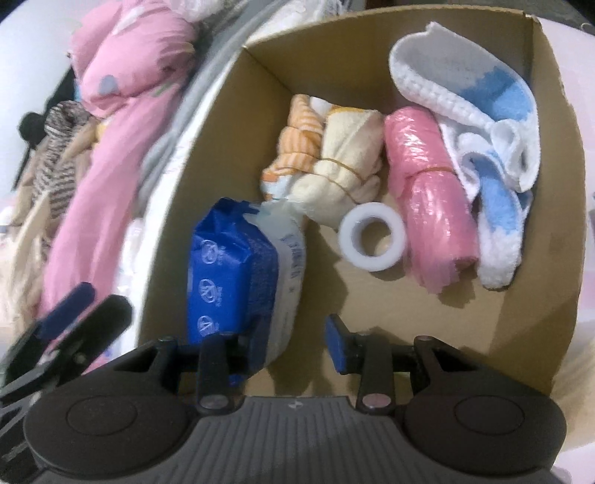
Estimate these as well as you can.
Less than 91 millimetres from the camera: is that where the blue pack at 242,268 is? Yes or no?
no
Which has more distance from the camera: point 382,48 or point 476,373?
point 382,48
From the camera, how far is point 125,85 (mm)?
around 325 millimetres
